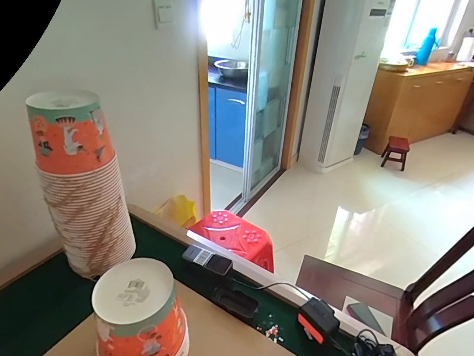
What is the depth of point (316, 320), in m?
0.587
